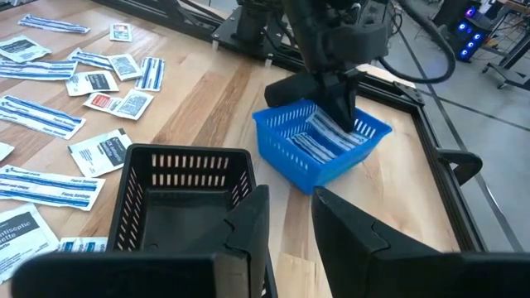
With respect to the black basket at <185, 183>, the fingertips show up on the right side of the frame.
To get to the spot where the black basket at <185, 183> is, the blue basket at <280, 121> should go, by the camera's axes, 10cm to the left, 7cm down and 6cm back.
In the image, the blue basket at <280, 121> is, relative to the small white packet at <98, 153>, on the right.
